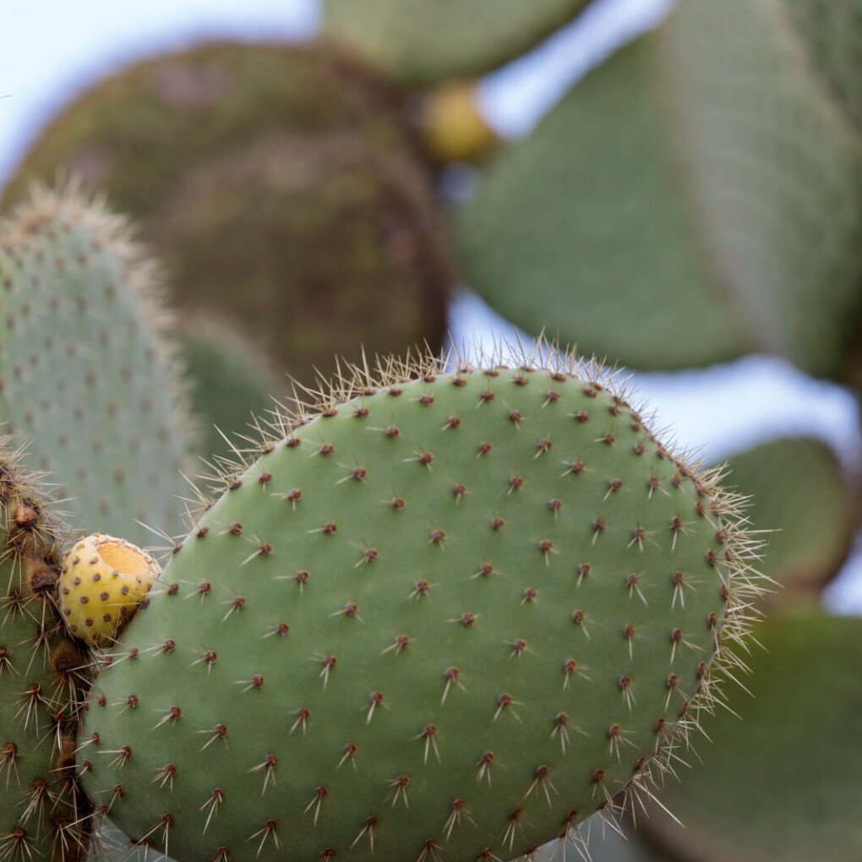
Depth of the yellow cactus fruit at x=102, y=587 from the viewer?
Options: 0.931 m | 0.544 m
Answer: 0.931 m
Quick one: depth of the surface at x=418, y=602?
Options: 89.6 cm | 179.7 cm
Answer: 89.6 cm
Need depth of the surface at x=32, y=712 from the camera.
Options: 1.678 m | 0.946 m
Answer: 0.946 m
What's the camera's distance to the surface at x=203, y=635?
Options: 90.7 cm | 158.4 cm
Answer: 90.7 cm
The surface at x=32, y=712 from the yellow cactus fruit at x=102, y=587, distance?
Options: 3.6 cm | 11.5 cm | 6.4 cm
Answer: 6.4 cm
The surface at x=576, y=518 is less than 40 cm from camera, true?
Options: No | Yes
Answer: No
